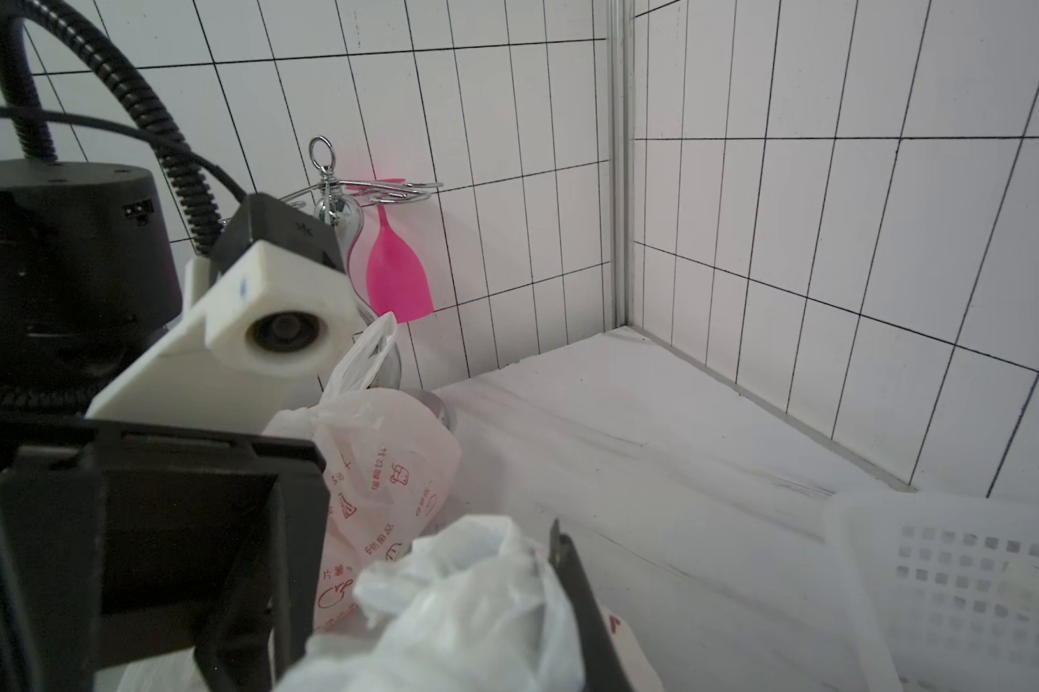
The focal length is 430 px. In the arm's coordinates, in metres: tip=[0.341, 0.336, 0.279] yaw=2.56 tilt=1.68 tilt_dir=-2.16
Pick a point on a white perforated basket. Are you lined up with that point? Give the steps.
White perforated basket: pixel (1004, 599)
Where the gripper would land if lowered straight down: (534, 560)
Gap right in the picture ≈ 0.278 m
Gap up in the picture ≈ 0.125 m (as if seen from straight overhead; perspective puts the point's pixel below the landing spot)
Picture right, in the arm's axes = (cos(yaw), sin(yaw)) = (cos(2.56), sin(2.56)) = (-0.836, 0.549)
Picture up, in the arm's axes = (-sin(yaw), cos(yaw)) = (-0.549, -0.836)
Move = gap right * picture right + gap up * picture up = 0.278 * (-0.836, 0.549) + 0.125 * (-0.549, -0.836) = (-0.301, 0.048) m
New position = tip + move = (0.341, 0.336) + (-0.301, 0.048) = (0.040, 0.384) m
Length of the move = sqrt((-0.301)^2 + 0.048^2) = 0.305 m
Lined up (within 0.02 m)? 0.305 >= 0.02, so no
